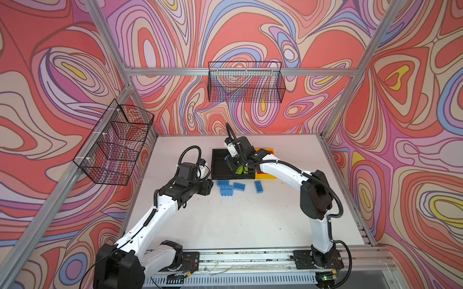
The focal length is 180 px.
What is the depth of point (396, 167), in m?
0.714
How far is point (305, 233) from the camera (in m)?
0.826
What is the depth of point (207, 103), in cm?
109.9
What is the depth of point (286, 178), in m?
0.585
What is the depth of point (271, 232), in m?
0.831
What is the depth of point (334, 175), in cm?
104.3
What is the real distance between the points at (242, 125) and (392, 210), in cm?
89.2
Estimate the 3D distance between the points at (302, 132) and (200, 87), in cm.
77.6
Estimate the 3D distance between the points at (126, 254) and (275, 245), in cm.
61.7
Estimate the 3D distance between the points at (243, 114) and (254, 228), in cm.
69.8
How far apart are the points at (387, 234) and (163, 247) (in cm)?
93.3
